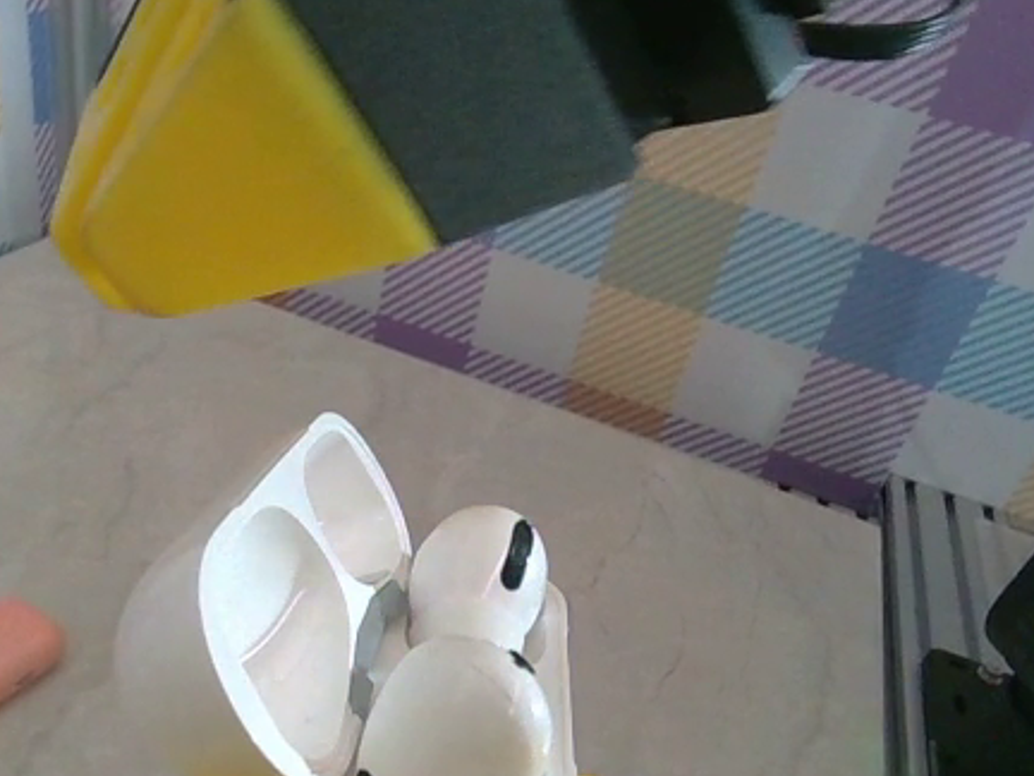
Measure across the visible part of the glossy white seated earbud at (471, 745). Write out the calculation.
Real size ≈ 1.4 cm
Edge pixels: (364, 734), (547, 754)
Apparent size = √((547 - 364)² + (754 - 734)²) = 184 px
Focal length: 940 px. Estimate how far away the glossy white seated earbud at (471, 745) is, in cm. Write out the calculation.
Depth = focal length × real size / apparent size = 940 × 1.4 / 184 = 7.2 cm
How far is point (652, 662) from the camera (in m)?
0.514
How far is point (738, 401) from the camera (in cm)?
74.7
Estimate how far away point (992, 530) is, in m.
0.687
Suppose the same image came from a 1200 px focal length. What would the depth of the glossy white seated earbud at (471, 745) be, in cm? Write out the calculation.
Depth = focal length × real size / apparent size = 1200 × 1.4 / 184 = 9.1 cm
